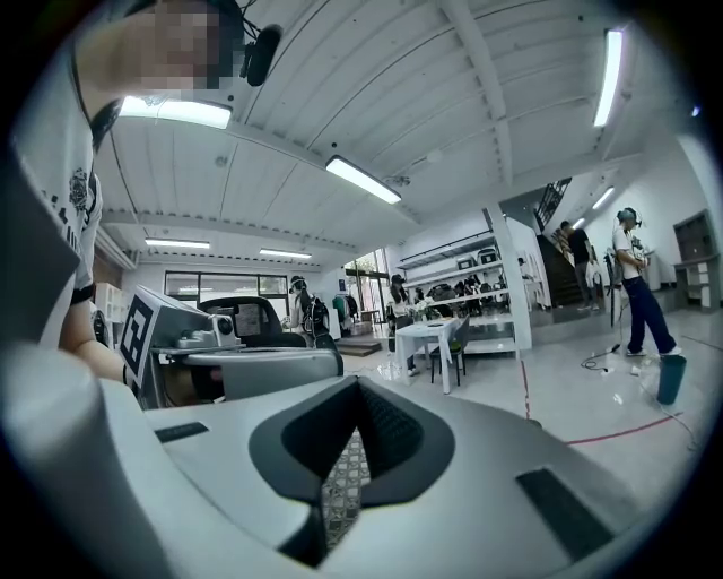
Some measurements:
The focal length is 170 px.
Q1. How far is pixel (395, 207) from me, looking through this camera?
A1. 2504 mm

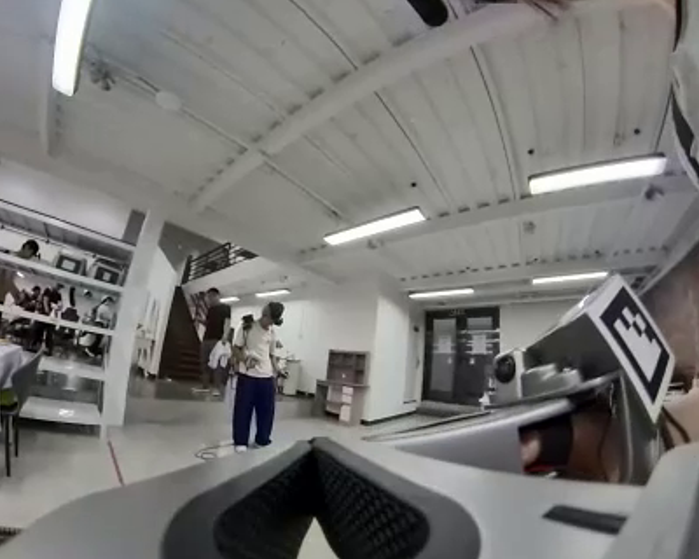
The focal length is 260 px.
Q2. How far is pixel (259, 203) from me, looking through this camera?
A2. 2900 mm

